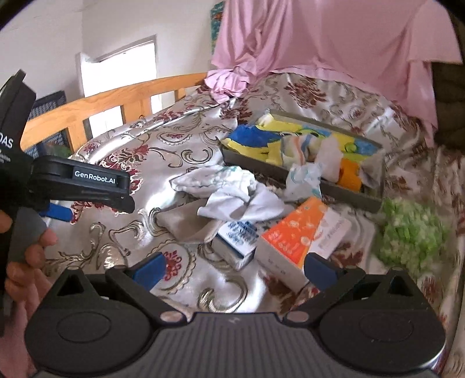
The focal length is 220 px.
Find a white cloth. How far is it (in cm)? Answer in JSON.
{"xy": [200, 183], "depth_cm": 30.3}
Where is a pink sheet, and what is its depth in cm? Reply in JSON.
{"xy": [378, 46], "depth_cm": 63.7}
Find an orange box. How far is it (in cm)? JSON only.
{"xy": [314, 227], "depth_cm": 26.5}
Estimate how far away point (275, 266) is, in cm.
24.4
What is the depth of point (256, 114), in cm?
60.9
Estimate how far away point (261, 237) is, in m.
0.246
